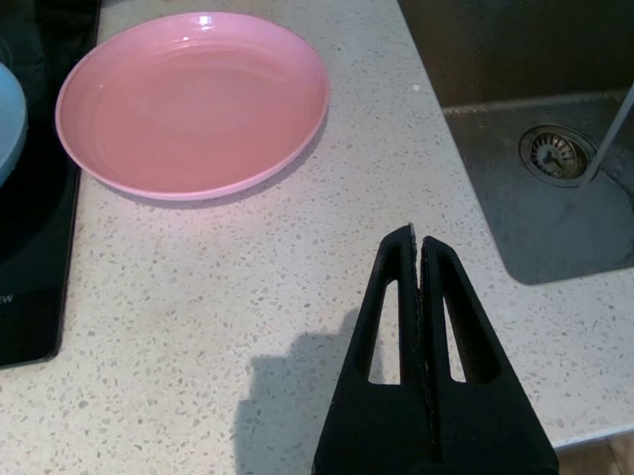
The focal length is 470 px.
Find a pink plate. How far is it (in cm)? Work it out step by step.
Location: (192, 105)
Opposite edges: (56, 118), (328, 94)
Span in the image = √((328 − 56)² + (118 − 94)²) = 273 px
Physical span ≈ 19.0 cm
Depth = focal length × physical span ÷ span in the image = 470 × 19.0 ÷ 273 = 32.7 cm
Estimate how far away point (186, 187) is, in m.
0.310
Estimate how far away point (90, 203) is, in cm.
31.1
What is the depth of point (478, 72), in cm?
65.6
